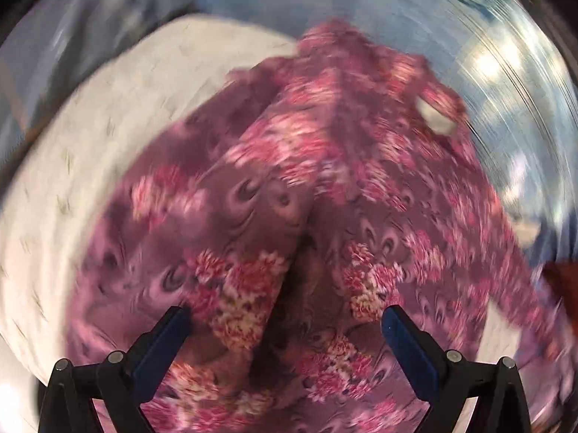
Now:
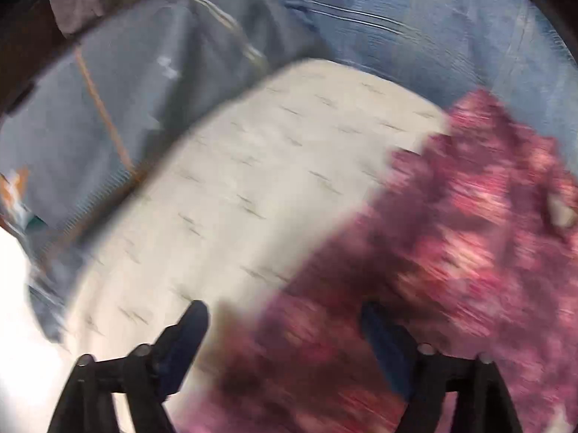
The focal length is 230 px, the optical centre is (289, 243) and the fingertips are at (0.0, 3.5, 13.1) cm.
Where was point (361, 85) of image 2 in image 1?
[222, 32]
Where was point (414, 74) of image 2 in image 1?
[277, 17]
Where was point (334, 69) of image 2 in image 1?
[200, 22]
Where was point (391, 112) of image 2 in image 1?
[243, 46]
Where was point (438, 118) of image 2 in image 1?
[290, 46]
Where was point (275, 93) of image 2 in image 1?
[143, 49]
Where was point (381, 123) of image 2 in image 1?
[233, 56]
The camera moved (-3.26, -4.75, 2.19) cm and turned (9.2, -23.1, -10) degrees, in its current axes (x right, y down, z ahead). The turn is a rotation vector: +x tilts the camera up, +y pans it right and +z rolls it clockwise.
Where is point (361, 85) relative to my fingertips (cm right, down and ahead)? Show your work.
Match in image 1: (222, 32)
Lens distortion: too large to triangulate
Depth ≈ 17.8 cm
Right of the camera ≈ 7.0 cm
Down from the camera ≈ -15.5 cm
From the fingertips = (right, down, depth) - fingertips = (7.0, -15.5, 17.8) - (0.0, 3.5, 13.1) = (7.0, -19.0, 4.7) cm
Is that point where the fingertips would close? no
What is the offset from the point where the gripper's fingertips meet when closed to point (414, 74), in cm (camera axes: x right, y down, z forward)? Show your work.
Match in image 1: (277, 17)
Lens distortion: too large to triangulate
Depth ≈ 17.1 cm
Right of the camera ≈ 13.7 cm
Down from the camera ≈ -18.5 cm
From the fingertips = (right, down, depth) - fingertips = (13.7, -18.5, 17.1) - (0.0, 3.5, 13.1) = (13.7, -22.0, 4.0) cm
Is that point where the fingertips would close? no
